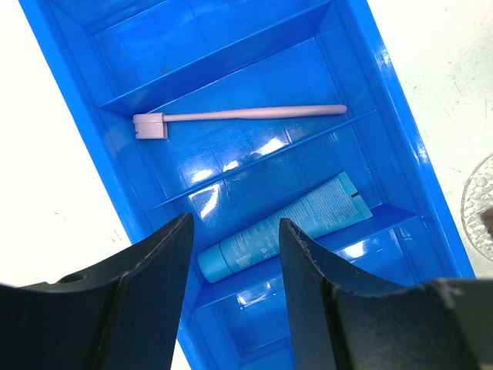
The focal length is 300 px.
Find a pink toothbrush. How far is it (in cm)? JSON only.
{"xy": [151, 126], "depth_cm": 25.6}
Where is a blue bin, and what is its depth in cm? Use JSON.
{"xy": [124, 58], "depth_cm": 26.8}
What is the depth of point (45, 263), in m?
0.291
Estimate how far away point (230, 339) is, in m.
0.277
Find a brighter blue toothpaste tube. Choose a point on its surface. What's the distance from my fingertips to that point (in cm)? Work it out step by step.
Where the fingertips would meet: pixel (234, 223), depth: about 14.9 cm
Brighter blue toothpaste tube: pixel (333, 207), depth: about 25.6 cm
Forward = object depth - fingertip depth = 25.6 - 14.9 = 10.7 cm
Right of the fingertips: about 7.9 cm
Down from the fingertips: about -0.1 cm
Distance = sqrt(forward^2 + right^2 + down^2) = sqrt(10.7^2 + 7.9^2 + (-0.1)^2) = 13.3 cm
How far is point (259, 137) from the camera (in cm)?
26.9
